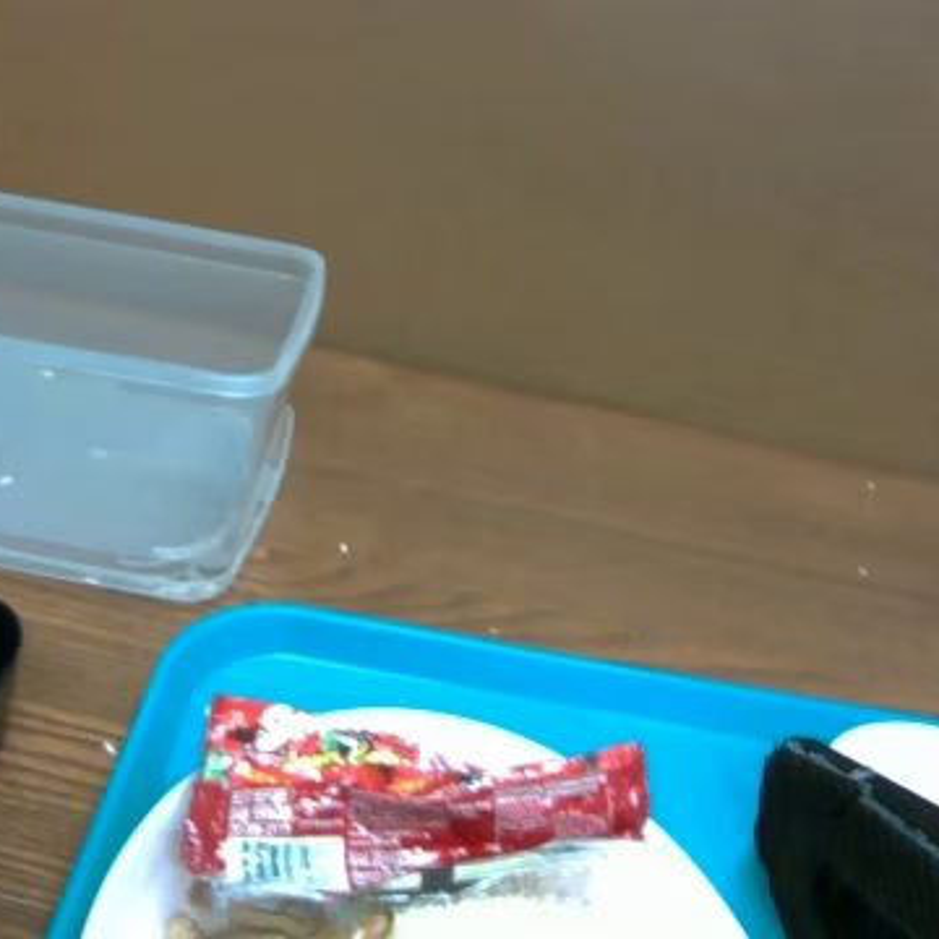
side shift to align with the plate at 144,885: left: 0.059m
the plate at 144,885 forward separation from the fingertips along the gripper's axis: 0.088m
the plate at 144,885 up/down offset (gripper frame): down: 0.133m
